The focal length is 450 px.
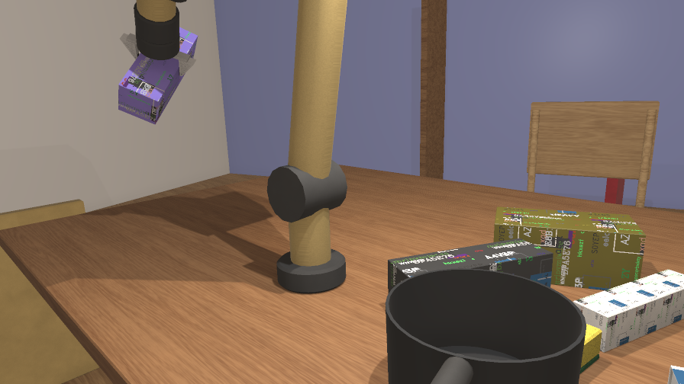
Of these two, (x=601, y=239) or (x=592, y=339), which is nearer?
(x=592, y=339)

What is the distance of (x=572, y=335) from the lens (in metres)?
0.40

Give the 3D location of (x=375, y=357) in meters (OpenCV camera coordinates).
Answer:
(0.037, 0.183, 0.494)

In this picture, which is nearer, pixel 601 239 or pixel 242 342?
pixel 242 342

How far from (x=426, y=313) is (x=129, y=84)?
650mm

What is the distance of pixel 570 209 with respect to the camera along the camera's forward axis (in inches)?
40.09

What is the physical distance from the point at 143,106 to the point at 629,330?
82.0 centimetres

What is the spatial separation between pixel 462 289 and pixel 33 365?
1.52 meters

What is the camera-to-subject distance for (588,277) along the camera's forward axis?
634 millimetres

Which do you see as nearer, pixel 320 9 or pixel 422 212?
pixel 320 9

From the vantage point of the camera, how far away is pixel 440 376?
303mm

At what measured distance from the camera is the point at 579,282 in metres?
0.64

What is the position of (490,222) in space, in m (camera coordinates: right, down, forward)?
(0.313, 0.065, 0.945)

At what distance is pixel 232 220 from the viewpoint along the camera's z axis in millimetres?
1021

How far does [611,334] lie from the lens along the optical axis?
0.49m

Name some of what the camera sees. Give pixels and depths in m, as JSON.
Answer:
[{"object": "box", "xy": [579, 244], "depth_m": 0.628}]

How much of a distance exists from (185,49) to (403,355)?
754mm

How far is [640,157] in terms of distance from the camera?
164.2 centimetres
